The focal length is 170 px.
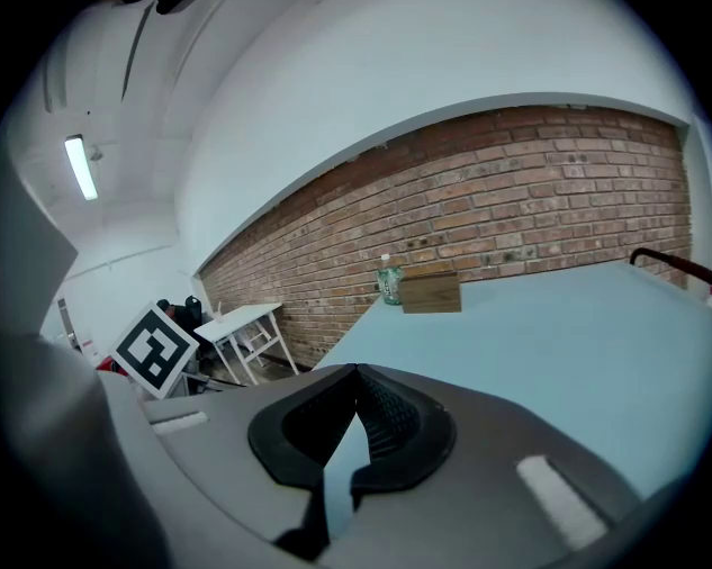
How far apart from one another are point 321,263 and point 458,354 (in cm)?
83.5

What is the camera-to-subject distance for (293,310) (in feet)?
4.141

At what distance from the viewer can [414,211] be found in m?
0.660

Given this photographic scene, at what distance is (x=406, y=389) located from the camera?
73 millimetres

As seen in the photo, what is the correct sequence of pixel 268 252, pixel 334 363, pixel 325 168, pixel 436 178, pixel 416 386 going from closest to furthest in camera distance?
pixel 416 386
pixel 334 363
pixel 436 178
pixel 325 168
pixel 268 252

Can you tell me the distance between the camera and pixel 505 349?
27.1cm

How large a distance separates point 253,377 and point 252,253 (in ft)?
3.200

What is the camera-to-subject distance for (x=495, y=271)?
57.6 cm

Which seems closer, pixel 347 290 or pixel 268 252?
pixel 347 290

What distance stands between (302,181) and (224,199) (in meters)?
0.871

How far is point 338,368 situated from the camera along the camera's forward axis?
98 mm

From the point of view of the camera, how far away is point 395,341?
1.419 ft

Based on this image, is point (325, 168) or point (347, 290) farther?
point (347, 290)

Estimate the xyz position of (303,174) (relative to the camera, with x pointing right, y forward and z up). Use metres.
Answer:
(-0.249, 0.699, 0.517)

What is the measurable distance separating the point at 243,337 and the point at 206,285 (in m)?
2.221

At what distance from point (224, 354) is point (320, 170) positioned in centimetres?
307.4

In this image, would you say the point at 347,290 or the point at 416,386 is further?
the point at 347,290

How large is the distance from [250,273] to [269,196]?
33.82 inches

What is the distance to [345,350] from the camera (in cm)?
45.8

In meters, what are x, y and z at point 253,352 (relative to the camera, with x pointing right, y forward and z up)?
(-0.731, 1.061, -0.488)

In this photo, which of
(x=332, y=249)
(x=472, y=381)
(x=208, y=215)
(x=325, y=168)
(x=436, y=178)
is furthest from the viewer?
(x=208, y=215)

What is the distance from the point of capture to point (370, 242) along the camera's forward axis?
0.798m

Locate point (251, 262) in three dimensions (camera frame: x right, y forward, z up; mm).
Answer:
(-922, 1353, 193)
